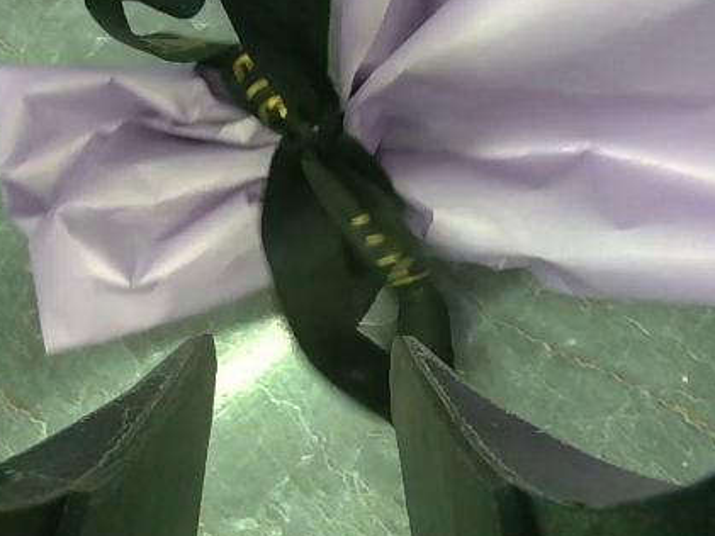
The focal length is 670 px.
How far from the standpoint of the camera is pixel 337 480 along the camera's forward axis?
25.8cm

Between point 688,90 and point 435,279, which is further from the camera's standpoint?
point 435,279

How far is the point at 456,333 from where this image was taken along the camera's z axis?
258 mm

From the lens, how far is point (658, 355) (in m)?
0.24

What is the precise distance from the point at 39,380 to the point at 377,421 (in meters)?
0.15

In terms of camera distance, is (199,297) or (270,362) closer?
(199,297)

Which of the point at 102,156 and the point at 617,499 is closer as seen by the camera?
the point at 617,499

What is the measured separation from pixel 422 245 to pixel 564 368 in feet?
0.26

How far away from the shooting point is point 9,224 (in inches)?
11.82

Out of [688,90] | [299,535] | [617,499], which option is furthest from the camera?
[299,535]

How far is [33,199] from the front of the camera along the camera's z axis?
24.1cm

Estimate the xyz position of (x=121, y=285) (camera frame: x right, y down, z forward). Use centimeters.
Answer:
(-8.6, 0.6, 23.5)

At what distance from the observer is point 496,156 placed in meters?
0.20

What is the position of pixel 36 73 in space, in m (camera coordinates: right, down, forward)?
(-0.118, -0.072, 0.235)

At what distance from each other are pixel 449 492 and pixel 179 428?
0.04 meters

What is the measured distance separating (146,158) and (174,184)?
0.01 metres

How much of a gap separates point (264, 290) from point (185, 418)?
16.2 centimetres

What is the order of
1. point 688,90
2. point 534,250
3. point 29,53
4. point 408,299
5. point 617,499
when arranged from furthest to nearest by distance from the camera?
point 29,53 → point 408,299 → point 534,250 → point 688,90 → point 617,499

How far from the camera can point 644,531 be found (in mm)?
45

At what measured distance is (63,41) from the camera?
30.9 cm

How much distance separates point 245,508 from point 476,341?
0.11 m

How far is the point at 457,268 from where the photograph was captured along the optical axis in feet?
0.85

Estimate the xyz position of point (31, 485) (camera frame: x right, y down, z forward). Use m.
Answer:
(-0.035, 0.024, 0.069)
